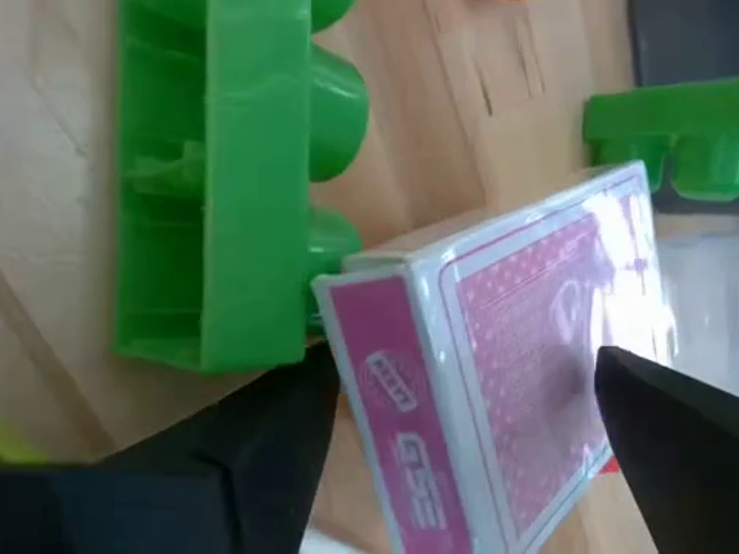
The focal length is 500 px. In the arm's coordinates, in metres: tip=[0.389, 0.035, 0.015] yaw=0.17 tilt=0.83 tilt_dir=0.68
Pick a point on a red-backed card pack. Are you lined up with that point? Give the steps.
Red-backed card pack: pixel (528, 347)
Going straight down, the gripper lands at: (470, 363)
Offset right in the image: about -0.003 m
Offset up in the image: about 0.006 m
Image right, in the arm's axes = (cos(yaw), sin(yaw)) = (cos(0.17), sin(0.17)) = (0.986, 0.169)
Image up, in the arm's axes = (-sin(yaw), cos(yaw)) = (-0.169, 0.986)
Move = offset right * image right + offset up * image up = -0.003 * (0.986, 0.169) + 0.006 * (-0.169, 0.986) = (-0.004, 0.005) m
New position = tip + move = (0.389, 0.035) + (-0.004, 0.005) = (0.385, 0.040) m
Distance to move = sqrt((-0.004)^2 + 0.005^2) = 0.006 m
Lined up (within 0.02 m)? 0.006 < 0.02, so yes
